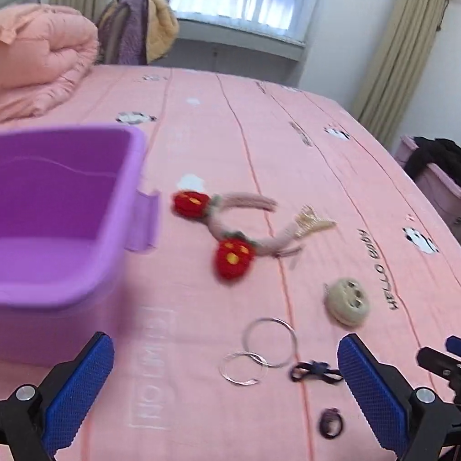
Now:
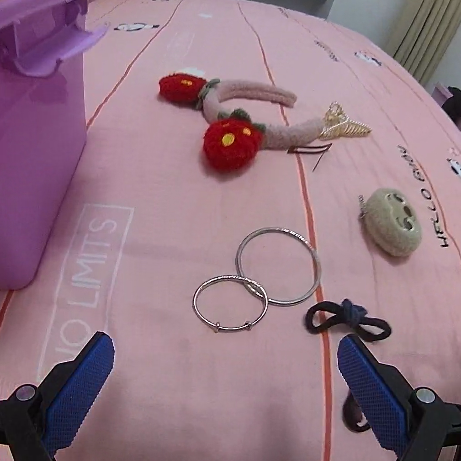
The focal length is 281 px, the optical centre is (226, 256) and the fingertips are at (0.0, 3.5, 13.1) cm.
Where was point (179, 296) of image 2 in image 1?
[212, 366]
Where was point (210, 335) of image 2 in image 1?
[233, 388]
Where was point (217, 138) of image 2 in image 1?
[224, 257]
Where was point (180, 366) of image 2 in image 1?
[217, 408]
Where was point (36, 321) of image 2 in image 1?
[123, 389]
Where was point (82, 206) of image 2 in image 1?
[136, 309]
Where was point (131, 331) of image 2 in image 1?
[185, 390]
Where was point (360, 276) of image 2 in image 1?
[325, 343]
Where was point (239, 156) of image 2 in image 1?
[240, 270]
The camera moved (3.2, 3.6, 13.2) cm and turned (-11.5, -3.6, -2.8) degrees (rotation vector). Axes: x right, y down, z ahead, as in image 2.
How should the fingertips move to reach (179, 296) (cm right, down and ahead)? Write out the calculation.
Match in image 1: (212, 366)
Lens distortion: small
Corrected for the turn = (212, 366) rotated by (11.5, 3.6, 2.8) degrees = (226, 304)
Parallax in x = 226 − 179 = 47 px
Pixels from centre = 226 − 226 = 0 px
Depth = (focal length × move right − pixels from centre × move ahead) ÷ parallax = (281 × 3.2 − 0 × 13.2) ÷ 47 = (899.2 − 0) ÷ 47 = 899.2 ÷ 47 = 19.1 cm
Right of the camera = (x − centre x) × depth ÷ focal length = (179 − 226) × 19.1 ÷ 281 = -3.2 cm
Down from the camera = (y − centre y) × depth ÷ focal length = (296 − 256) × 19.1 ÷ 281 = 2.7 cm
Offset = (right, down, depth) − fingertips = (-3.2, 2.7, 19.1) − (0.0, 3.5, 13.1) = (-3.2, -0.8, 6.0) cm
Between the fingers? no
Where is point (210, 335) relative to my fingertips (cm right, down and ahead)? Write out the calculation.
Match in image 1: (233, 388)
Lens distortion: large, but it has little effect on this depth
Corrected for the turn = (233, 388) rotated by (11.5, 3.6, 2.8) degrees = (245, 325)
Parallax in x = 245 − 210 = 35 px
Pixels from centre = 245 − 226 = 19 px
Depth = (focal length × move right − pixels from centre × move ahead) ÷ parallax = (281 × 3.2 − 19 × 13.2) ÷ 35 = (899.2 − 250.8) ÷ 35 = 648.4 ÷ 35 = 18.5 cm
Right of the camera ≈ -1.1 cm
Down from the camera ≈ 5.4 cm
Offset = (right, down, depth) − fingertips = (-1.1, 5.4, 18.5) − (0.0, 3.5, 13.1) = (-1.1, 1.9, 5.4) cm
Between the fingers? no
